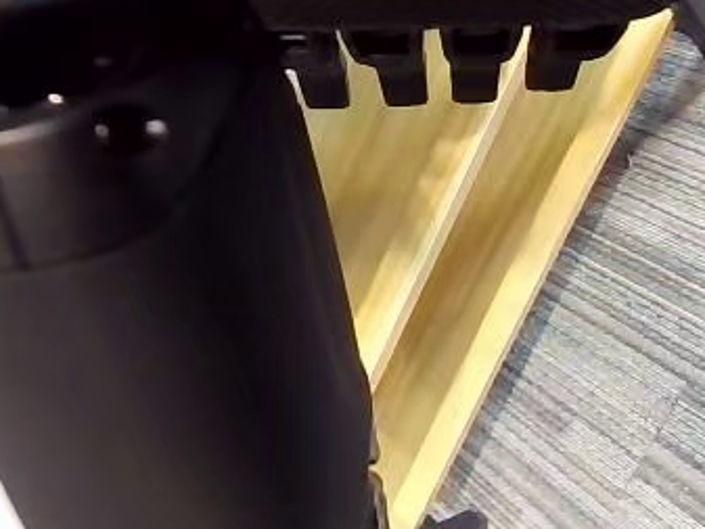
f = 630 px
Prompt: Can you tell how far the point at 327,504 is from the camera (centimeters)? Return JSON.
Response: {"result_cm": 6.6}

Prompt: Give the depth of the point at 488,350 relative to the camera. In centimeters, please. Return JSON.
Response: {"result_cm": 56.6}

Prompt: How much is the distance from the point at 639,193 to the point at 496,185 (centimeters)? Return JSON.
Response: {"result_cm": 14.7}

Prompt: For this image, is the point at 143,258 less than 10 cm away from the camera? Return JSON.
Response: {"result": true}

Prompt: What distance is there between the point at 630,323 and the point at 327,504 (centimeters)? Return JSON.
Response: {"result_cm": 56.8}

